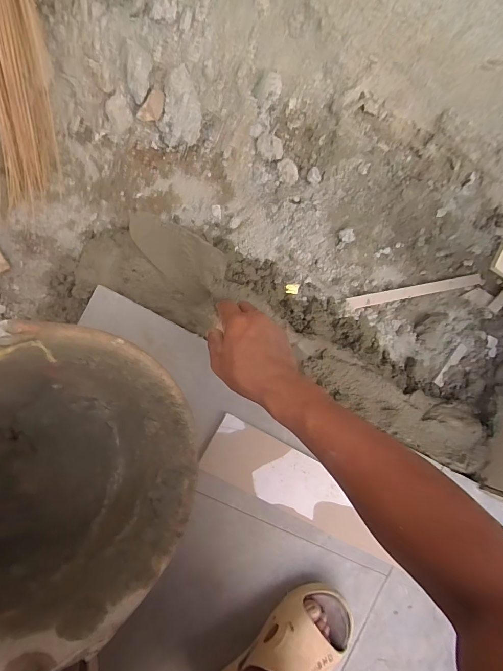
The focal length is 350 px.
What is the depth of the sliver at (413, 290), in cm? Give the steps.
Opposite edges: (345, 305), (481, 278)
Physical size ~ 24.5 cm
Size in the image = sqrt((481 - 345)**2 + (305 - 278)**2) = 139 px
Distance from the camera = focal length * physical size / size in the image = 350 * 24.5 / 139 = 61.7 cm
